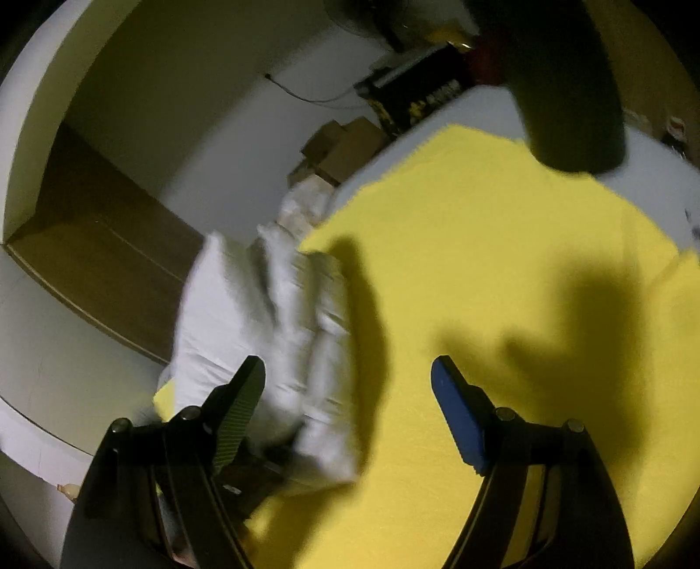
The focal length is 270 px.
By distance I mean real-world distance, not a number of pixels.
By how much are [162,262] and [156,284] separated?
199 millimetres

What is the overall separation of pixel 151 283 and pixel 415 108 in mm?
1586

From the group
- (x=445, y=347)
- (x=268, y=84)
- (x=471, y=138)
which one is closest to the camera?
(x=445, y=347)

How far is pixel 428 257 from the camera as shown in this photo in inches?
11.33

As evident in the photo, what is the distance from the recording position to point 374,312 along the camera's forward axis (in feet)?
0.996

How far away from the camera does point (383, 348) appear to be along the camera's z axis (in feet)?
0.888

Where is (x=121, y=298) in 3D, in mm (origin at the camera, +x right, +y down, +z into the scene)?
(-1041, 56, 898)

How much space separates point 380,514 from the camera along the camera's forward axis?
6.71 inches

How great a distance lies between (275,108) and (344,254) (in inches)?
52.82

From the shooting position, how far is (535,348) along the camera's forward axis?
0.539ft

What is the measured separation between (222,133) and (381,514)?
5.772ft

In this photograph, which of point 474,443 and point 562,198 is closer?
point 474,443

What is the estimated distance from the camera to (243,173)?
4.775ft

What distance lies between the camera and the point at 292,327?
0.728ft

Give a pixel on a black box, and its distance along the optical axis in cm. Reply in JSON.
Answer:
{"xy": [419, 96], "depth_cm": 100.0}

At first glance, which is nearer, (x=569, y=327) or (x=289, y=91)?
(x=569, y=327)

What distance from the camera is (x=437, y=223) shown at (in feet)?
0.987

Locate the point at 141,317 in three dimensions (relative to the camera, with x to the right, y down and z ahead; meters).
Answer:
(-0.953, 0.142, 0.954)

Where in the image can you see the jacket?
(280, 315)
